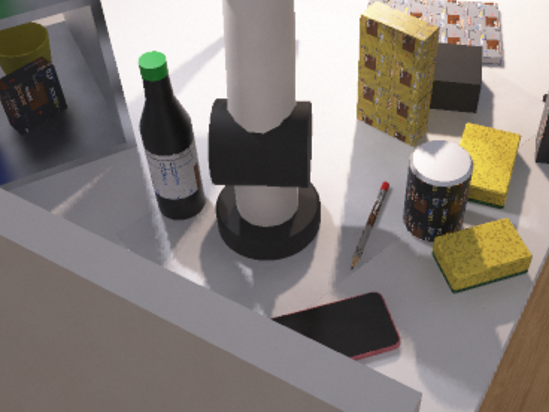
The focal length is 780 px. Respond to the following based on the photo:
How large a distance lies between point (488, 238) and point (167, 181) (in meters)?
0.39

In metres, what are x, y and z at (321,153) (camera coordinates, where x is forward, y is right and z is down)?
(1.054, 0.065, -0.072)

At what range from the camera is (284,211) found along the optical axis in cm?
91.8

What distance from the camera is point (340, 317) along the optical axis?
0.87m

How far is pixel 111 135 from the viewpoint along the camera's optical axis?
1.08 m

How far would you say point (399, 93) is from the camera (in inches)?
39.50

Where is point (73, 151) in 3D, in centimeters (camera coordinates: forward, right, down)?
(106.1, -26.8, -7.4)

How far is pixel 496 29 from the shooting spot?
119.5 centimetres

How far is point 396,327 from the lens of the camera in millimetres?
861

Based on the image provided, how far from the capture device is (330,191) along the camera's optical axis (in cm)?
100.7

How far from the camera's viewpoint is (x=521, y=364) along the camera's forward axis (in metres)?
1.85

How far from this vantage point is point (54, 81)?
1.08 meters

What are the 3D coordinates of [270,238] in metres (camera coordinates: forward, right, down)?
(0.918, -0.003, 0.037)
